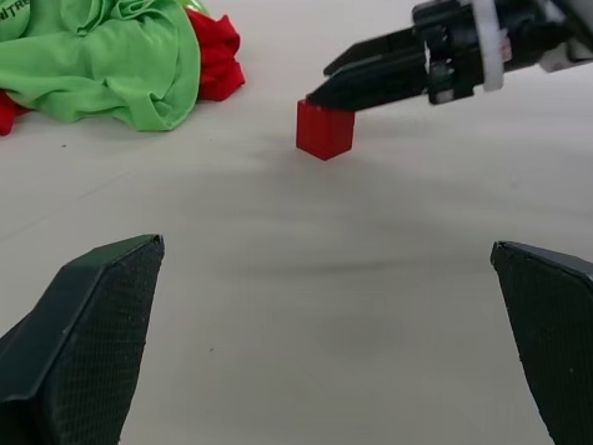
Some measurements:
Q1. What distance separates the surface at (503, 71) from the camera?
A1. ~11.7 in

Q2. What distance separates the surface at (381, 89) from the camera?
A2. ~12.4 in

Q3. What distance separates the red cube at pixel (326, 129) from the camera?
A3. ~13.8 in

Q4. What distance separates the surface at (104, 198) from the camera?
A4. ~12.8 in

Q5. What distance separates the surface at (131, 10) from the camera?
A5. ~17.3 in

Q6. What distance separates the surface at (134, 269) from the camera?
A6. ~3.3 in

